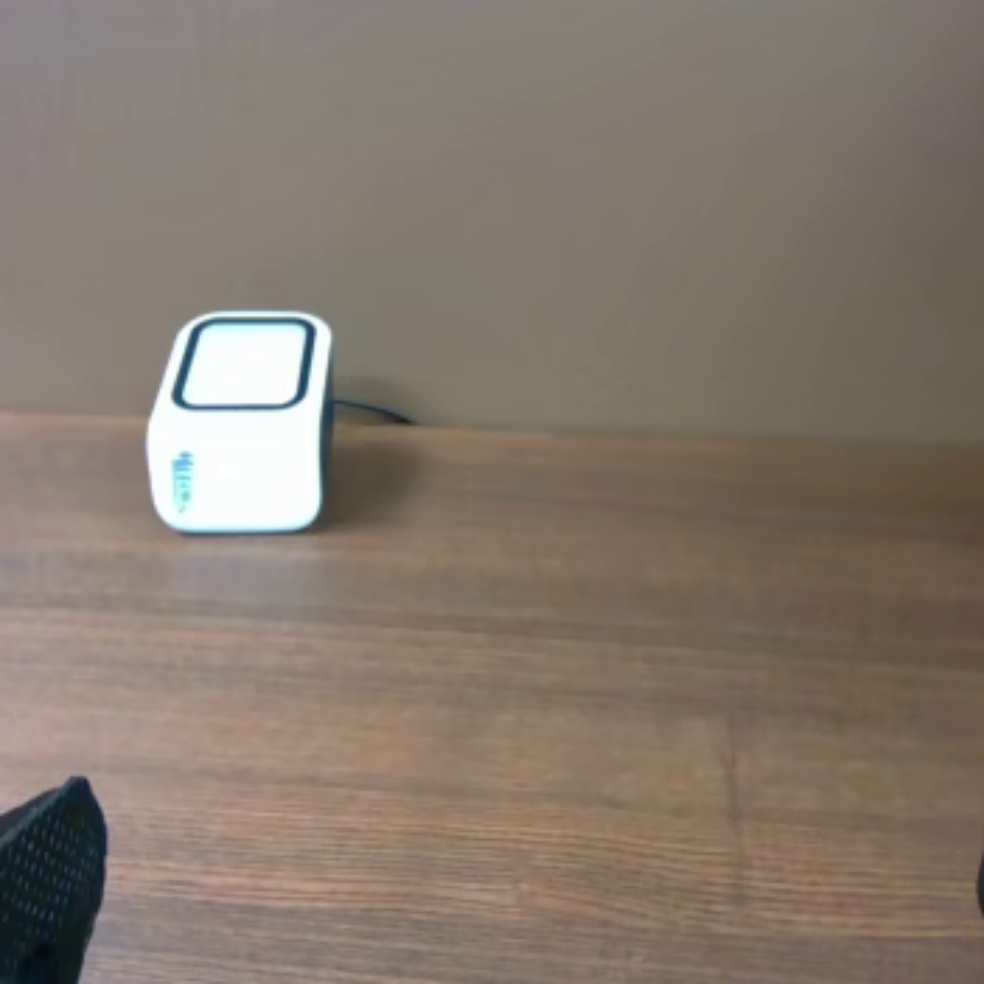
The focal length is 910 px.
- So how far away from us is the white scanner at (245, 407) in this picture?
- 19.1 in or so.
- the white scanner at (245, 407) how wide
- Best guess: 3.7 in.
